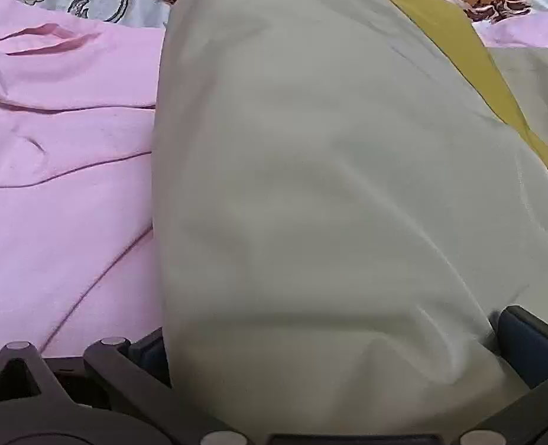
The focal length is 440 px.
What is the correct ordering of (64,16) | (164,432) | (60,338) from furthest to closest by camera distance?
1. (64,16)
2. (60,338)
3. (164,432)

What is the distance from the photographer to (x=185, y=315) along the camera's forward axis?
0.342 ft

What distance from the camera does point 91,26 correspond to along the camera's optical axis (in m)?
0.31

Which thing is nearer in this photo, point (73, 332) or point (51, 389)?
point (51, 389)

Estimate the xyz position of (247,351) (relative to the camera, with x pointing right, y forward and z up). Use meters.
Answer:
(-0.007, 0.100, -0.030)

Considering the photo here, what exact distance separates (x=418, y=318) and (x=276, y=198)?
4.6 cm

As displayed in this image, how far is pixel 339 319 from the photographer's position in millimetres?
101

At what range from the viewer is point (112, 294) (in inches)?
7.37

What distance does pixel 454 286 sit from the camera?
110 millimetres

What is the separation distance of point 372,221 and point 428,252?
0.058ft

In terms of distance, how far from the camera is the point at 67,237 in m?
0.20

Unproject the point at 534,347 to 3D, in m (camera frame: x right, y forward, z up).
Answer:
(0.067, 0.099, -0.034)

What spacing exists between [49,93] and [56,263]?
0.12 meters

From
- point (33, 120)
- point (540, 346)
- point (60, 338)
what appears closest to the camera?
point (540, 346)

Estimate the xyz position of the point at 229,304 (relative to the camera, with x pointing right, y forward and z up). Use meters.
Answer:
(-0.011, 0.101, -0.019)

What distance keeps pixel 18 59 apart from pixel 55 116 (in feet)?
0.18

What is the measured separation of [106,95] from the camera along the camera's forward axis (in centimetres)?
27.1

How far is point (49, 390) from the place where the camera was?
2.90 inches

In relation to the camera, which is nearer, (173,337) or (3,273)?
(173,337)

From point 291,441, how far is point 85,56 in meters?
0.31

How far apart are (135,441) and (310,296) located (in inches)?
2.08

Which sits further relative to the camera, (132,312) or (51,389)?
(132,312)

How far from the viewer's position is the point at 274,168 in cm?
10.6
